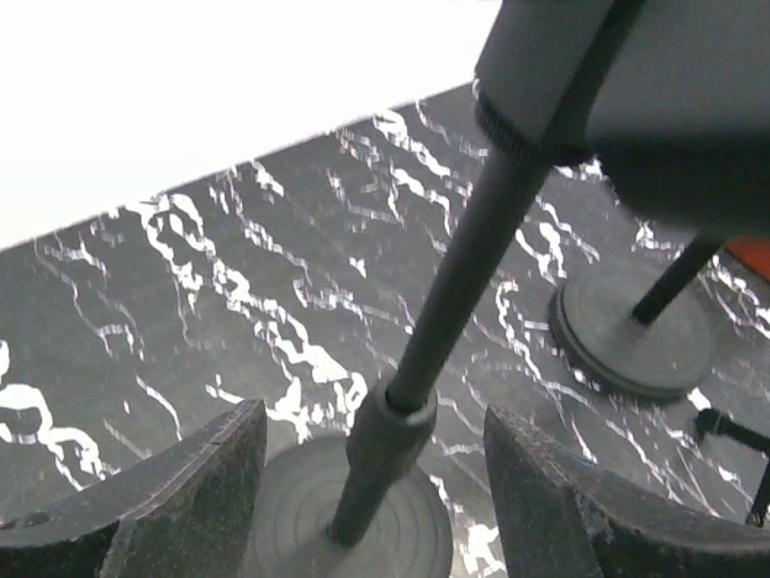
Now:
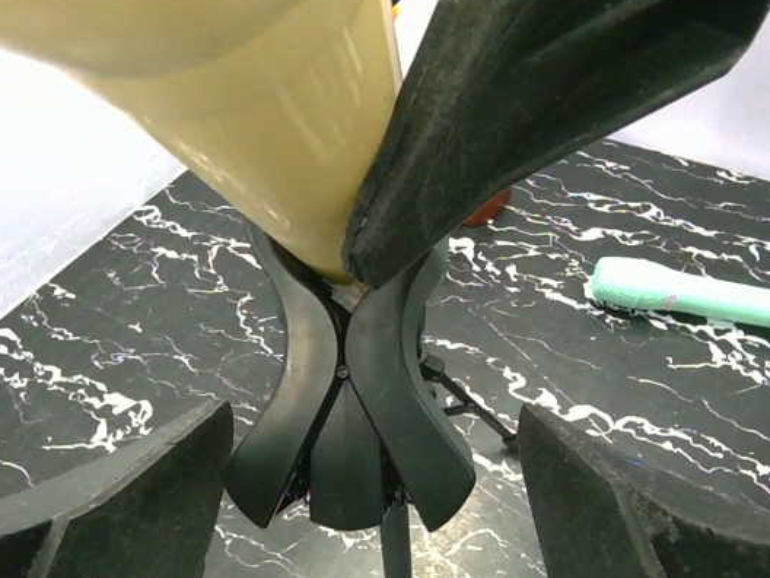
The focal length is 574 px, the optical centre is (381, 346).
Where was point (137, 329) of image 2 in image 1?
[361, 270]
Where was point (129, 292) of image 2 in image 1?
[355, 216]
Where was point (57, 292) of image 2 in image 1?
[261, 179]
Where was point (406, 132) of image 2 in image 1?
moved
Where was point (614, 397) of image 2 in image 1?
out of view
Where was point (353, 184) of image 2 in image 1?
moved
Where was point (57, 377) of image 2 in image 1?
[243, 294]
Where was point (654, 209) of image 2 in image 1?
out of view
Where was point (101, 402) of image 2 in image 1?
[298, 353]
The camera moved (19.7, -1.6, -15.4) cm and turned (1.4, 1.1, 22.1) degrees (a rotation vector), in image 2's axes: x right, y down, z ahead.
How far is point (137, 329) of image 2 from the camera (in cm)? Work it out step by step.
In image 1: (361, 270)
Lens distortion: small
Without the rotation = (361, 270) rotated by (-1.4, -1.1, -22.1) degrees = (326, 299)
Shift in x = 326 − 137 = 189 px
Pixels from centre = 326 − 381 = -55 px
Depth = (focal length × move right − pixels from centre × move ahead) ÷ shift = (574 × 19.7 − (-55) × (-15.4)) ÷ 189 = (11307.8 − 847) ÷ 189 = 10460.8 ÷ 189 = 55.3 cm
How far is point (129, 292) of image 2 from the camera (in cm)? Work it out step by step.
In image 1: (355, 216)
Lens distortion: small
Without the rotation = (355, 216) rotated by (-1.4, -1.1, -22.1) degrees = (300, 251)
Shift in x = 300 − 129 = 171 px
Pixels from centre = 300 − 381 = -81 px
Depth = (focal length × move right − pixels from centre × move ahead) ÷ shift = (574 × 19.7 − (-81) × (-15.4)) ÷ 171 = (11307.8 − 1247.4) ÷ 171 = 10060.4 ÷ 171 = 58.8 cm
